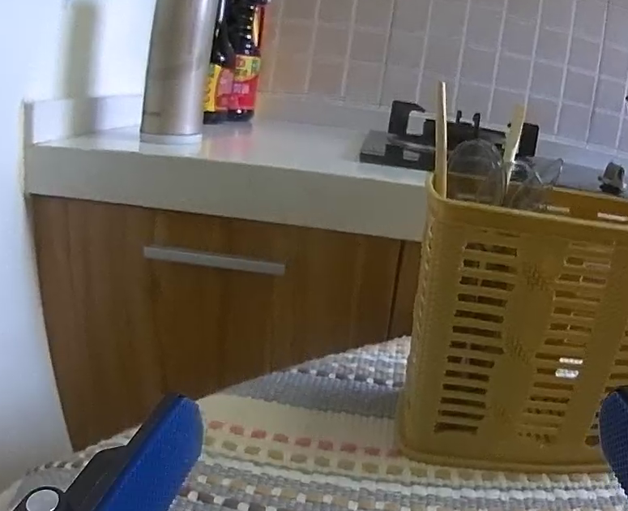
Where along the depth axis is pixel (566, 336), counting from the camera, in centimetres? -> 20.7
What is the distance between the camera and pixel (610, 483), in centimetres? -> 21.8
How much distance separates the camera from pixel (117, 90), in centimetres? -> 61.4
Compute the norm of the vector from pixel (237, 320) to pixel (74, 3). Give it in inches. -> 15.6
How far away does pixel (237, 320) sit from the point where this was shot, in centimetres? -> 48.1
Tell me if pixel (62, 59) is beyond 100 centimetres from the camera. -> Nope.
